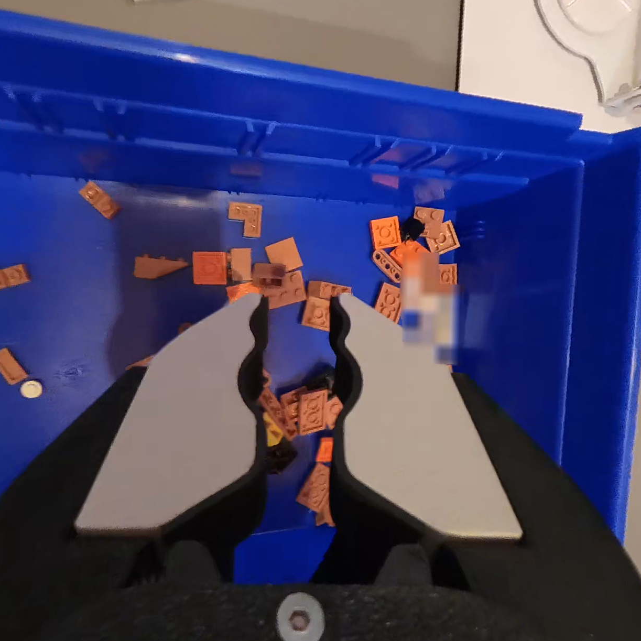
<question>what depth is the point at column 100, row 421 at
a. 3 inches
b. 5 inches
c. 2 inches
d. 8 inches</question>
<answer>a. 3 inches</answer>
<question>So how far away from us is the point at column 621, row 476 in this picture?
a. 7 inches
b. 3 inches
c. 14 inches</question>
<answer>a. 7 inches</answer>
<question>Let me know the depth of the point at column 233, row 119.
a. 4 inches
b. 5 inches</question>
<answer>b. 5 inches</answer>
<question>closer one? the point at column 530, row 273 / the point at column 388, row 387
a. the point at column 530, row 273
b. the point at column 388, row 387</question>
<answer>b. the point at column 388, row 387</answer>
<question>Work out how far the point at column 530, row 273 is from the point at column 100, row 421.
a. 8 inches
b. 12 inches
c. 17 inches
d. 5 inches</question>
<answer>a. 8 inches</answer>
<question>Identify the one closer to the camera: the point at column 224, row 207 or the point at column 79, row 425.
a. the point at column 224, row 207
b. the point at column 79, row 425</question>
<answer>b. the point at column 79, row 425</answer>
